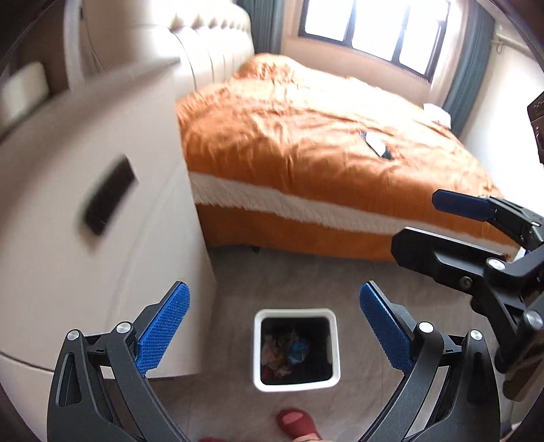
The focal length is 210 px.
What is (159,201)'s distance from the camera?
0.24 m

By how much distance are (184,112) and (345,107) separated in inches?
28.94

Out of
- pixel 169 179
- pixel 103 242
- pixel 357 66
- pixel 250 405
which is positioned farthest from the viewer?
pixel 357 66

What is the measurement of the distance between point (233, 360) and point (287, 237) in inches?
19.14

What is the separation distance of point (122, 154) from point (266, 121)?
541 millimetres

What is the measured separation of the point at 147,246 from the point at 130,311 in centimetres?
8.4

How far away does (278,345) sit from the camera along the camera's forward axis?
61.9 centimetres

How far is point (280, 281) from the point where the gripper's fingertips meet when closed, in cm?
74.0

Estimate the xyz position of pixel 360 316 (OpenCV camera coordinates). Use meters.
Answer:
(0.370, 0.368, 0.775)

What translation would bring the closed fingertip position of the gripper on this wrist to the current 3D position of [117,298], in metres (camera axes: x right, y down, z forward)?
(-0.157, 0.035, 0.030)

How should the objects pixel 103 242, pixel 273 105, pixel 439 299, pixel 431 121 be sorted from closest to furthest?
pixel 103 242
pixel 273 105
pixel 439 299
pixel 431 121

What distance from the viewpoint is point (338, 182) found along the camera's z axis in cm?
52.8

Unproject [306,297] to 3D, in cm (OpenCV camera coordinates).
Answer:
(13.7, 28.0, 81.4)

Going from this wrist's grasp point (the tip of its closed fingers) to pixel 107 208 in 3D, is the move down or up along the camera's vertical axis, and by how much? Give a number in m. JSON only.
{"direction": "up", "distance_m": 0.052}

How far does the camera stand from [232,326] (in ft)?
2.34

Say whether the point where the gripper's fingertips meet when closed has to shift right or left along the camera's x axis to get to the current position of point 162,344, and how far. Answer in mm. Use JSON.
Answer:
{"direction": "left", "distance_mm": 49}

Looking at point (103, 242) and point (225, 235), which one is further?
point (225, 235)

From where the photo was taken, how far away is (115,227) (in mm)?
156

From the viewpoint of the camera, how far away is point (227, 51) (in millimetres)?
763

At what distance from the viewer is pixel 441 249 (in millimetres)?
61

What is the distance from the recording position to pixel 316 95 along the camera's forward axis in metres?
0.90

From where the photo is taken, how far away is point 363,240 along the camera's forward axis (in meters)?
0.68

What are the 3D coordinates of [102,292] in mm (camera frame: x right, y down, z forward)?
(-154, 58, 137)

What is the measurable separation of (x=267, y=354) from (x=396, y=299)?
0.65 m

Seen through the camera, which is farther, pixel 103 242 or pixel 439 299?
pixel 439 299

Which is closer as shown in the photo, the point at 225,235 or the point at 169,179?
the point at 169,179

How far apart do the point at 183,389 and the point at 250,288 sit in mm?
493
